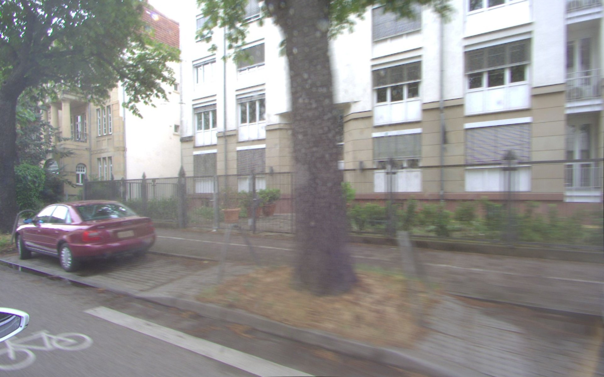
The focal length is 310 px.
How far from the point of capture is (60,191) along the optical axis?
25.0m

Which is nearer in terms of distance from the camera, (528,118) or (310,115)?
(310,115)

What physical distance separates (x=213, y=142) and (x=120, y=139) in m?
10.3

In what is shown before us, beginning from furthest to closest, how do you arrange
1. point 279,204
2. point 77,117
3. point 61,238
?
point 77,117
point 279,204
point 61,238

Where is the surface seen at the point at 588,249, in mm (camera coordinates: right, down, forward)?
(5601, 1047, 6054)

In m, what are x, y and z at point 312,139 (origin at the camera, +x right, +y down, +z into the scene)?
(0.13, -0.67, 3.94)

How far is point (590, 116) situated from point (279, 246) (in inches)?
467

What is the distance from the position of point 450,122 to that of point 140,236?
38.4 ft

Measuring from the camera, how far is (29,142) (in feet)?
70.4

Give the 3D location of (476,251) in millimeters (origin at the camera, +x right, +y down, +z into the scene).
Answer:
(3871, 1229, 6852)

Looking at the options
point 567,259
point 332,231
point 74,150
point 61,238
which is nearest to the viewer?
point 332,231

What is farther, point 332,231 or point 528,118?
point 528,118

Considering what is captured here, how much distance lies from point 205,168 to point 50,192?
14807 millimetres

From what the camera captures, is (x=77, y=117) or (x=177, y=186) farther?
(x=77, y=117)

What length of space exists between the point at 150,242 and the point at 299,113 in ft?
16.9

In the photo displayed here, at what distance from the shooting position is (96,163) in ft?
87.1

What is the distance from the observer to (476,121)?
1205cm

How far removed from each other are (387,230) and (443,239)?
1334 millimetres

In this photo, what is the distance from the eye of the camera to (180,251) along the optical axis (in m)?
7.78

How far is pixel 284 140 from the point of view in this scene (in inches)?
662

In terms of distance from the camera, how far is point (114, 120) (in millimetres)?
25019

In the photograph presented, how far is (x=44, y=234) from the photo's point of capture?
7.04 metres

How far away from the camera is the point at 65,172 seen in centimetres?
2523
